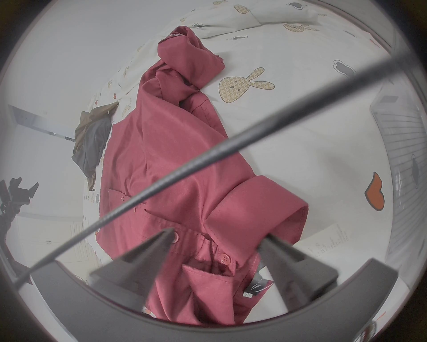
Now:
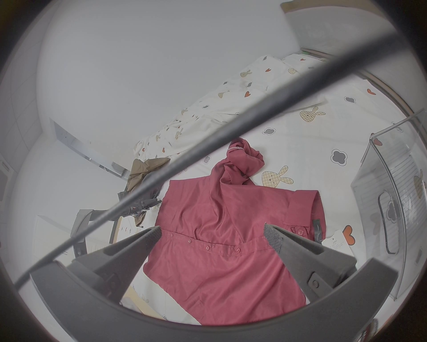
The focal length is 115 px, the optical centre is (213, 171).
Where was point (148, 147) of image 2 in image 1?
[100, 98]
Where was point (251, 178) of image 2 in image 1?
[203, 89]
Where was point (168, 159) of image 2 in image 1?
[116, 103]
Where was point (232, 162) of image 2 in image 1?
[167, 62]
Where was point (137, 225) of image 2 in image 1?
[89, 189]
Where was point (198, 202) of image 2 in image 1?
[131, 141]
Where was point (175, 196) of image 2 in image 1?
[113, 142]
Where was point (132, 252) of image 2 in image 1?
on the gripper
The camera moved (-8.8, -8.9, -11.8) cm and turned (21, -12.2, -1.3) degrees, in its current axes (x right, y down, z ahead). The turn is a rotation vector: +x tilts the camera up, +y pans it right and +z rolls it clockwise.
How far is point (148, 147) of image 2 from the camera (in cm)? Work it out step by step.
Same point in image 1: (100, 98)
Lens distortion: too large to triangulate
Depth by eye ≈ 105.9 cm
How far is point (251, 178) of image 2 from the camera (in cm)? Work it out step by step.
Same point in image 1: (203, 89)
Lens distortion: too large to triangulate
Depth by eye ≈ 33.1 cm
